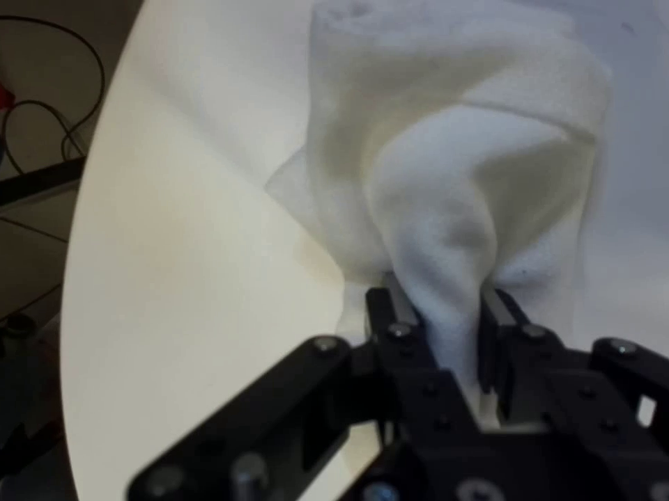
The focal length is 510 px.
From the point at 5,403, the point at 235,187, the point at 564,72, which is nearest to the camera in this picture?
the point at 564,72

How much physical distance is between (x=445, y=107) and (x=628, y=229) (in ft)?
0.247

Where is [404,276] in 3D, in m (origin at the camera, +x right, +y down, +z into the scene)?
(0.020, 0.007, 0.145)

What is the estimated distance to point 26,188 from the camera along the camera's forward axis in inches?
10.51

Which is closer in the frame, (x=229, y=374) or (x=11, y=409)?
(x=229, y=374)

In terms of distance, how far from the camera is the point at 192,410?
0.848 feet

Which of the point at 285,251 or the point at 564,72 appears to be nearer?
the point at 564,72

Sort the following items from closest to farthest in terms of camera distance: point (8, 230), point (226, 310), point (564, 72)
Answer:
point (564, 72), point (226, 310), point (8, 230)

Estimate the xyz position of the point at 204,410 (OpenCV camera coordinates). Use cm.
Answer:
(-6.5, 8.0, 25.6)

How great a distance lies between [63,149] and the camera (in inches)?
45.27

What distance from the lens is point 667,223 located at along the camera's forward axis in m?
0.162

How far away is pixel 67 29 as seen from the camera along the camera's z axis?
1.028m

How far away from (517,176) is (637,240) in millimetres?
55

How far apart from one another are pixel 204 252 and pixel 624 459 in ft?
0.578

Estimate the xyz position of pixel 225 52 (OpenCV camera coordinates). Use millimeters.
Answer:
(-39, -71, 183)

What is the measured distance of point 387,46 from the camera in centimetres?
14.6

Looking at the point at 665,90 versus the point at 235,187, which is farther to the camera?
the point at 235,187

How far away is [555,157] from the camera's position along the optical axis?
0.144m

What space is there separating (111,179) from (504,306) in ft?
0.555

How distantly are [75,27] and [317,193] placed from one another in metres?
1.072

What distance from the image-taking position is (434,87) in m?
0.147

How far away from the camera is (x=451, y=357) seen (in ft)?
0.472

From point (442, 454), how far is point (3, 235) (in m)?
1.467
